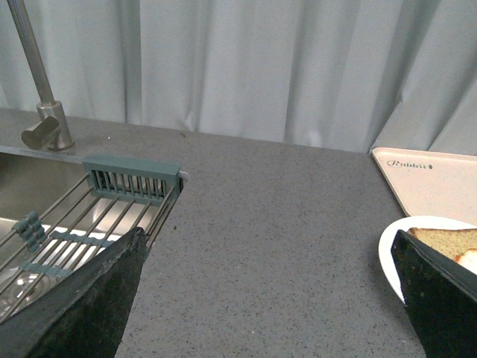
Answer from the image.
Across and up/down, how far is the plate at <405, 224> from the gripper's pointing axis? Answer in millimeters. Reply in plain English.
To line the gripper up with the plate at <405, 224> in its own frame, it should move 232 millimeters to the right and 198 millimeters down.
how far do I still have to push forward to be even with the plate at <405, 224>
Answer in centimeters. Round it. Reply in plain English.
Projected onto the approach axis, the distance from the fingertips to the plate at <405, 224> comes to 26 centimeters.
